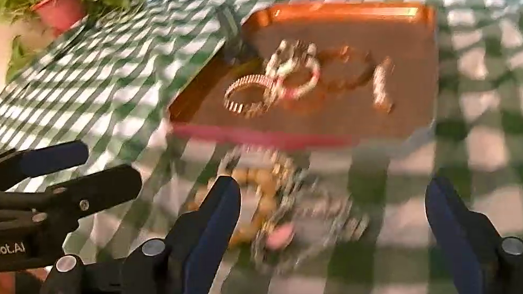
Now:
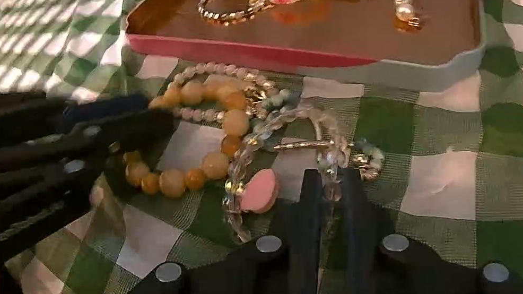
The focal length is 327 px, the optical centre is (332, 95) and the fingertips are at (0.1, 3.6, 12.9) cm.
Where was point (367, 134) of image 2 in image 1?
[355, 193]
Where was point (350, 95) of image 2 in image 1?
[342, 164]
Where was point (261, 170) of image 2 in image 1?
[285, 222]
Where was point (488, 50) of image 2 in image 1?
[439, 124]
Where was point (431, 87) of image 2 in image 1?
[398, 155]
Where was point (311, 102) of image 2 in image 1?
[316, 172]
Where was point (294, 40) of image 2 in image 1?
[300, 126]
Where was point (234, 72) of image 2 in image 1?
[261, 155]
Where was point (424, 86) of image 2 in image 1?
[393, 155]
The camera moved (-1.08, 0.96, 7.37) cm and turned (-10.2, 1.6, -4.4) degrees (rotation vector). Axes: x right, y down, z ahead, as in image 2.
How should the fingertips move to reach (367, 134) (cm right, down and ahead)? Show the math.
Same point in image 1: (355, 193)
Lens distortion: small
Without the rotation = (355, 193) rotated by (10.2, -1.6, 4.4) degrees = (340, 133)
Disparity in x = 340 − 367 = -27 px
Pixels from centre = 340 − 332 = 8 px
Depth = (focal length × move right − pixels from centre × move ahead) / disparity = (327 × (-1.08) − 8 × 7.37) / (-27) = (-353.16 − 58.96) / (-27) = -412.12 / (-27) = 15.3 cm
Right of the camera = (x − centre x) × depth / focal length = (367 − 332) × 15.3 / 327 = 1.6 cm
Down from the camera = (y − centre y) × depth / focal length = (134 − 95) × 15.3 / 327 = 1.8 cm
From the fingertips = (right, down, depth) − fingertips = (1.6, 1.8, 15.3) − (0.1, 3.6, 12.9) = (1.5, -1.8, 2.4) cm
Would the fingertips close on that exact spot? no
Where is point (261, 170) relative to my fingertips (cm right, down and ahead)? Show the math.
Same point in image 1: (285, 222)
Lens distortion: too large to triangulate
Depth by eye ≈ 12.8 cm
Right of the camera ≈ -2.9 cm
Down from the camera ≈ 3.1 cm
From the fingertips = (right, down, depth) − fingertips = (-2.9, 3.1, 12.8) − (0.1, 3.6, 12.9) = (-3.0, -0.5, -0.1) cm
Would the fingertips close on that exact spot? maybe
